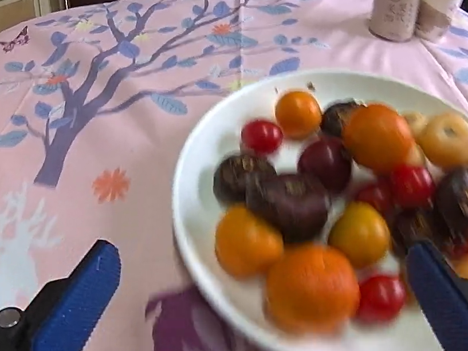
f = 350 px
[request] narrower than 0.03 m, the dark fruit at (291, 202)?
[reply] no
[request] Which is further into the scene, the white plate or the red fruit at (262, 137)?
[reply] red fruit
